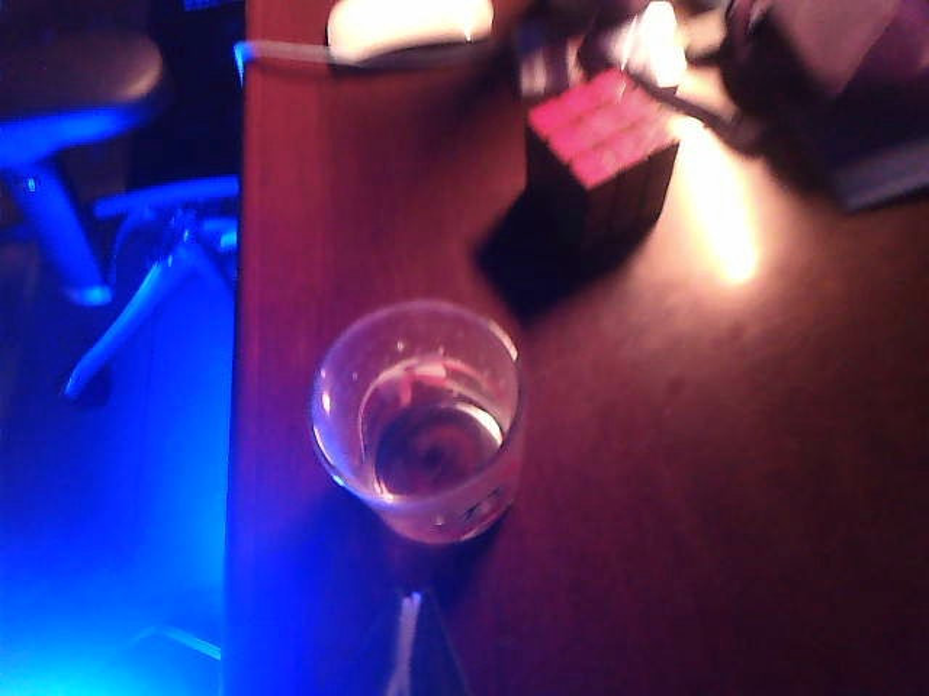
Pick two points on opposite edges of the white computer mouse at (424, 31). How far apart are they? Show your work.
True size ≈ 11.2 cm
Opposite edges: (327, 31), (489, 31)
Size in pixels = 489 - 327 = 162 px
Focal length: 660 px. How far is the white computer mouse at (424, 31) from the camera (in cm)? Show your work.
Depth = focal length · true size / size in pixels = 660 · 11.2 / 162 = 45.6 cm
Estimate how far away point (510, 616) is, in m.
0.29
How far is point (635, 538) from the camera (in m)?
0.30
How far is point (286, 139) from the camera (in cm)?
42.3
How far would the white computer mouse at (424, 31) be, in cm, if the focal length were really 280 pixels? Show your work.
Depth = focal length · true size / size in pixels = 280 · 11.2 / 162 = 19.4 cm
